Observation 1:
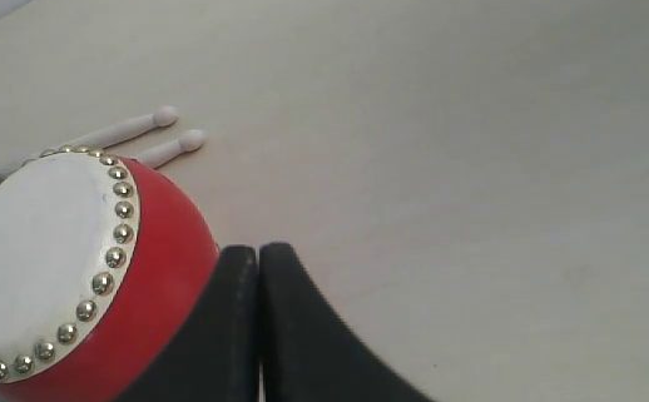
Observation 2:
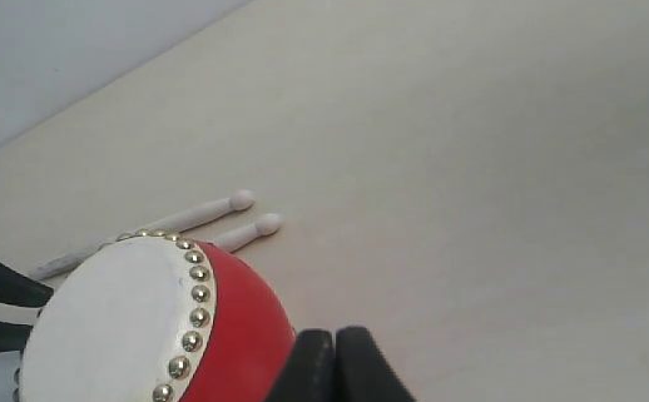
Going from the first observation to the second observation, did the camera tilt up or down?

up

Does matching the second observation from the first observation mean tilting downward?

no

